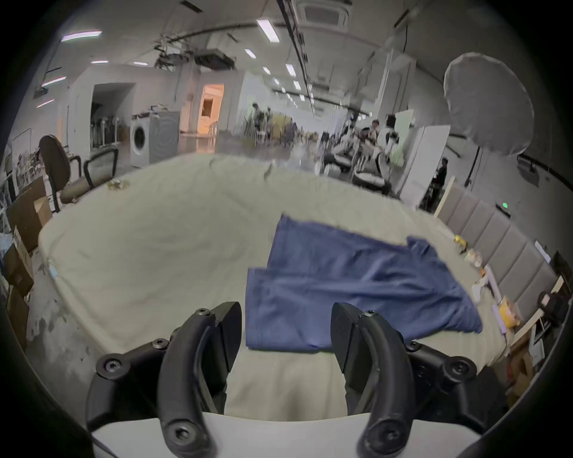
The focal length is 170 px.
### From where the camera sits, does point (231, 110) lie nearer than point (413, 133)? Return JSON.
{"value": false}

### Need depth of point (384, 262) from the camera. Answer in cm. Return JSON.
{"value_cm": 39.2}

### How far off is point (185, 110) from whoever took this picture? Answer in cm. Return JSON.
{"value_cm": 492.9}

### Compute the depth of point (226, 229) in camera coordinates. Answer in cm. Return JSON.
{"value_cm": 37.8}

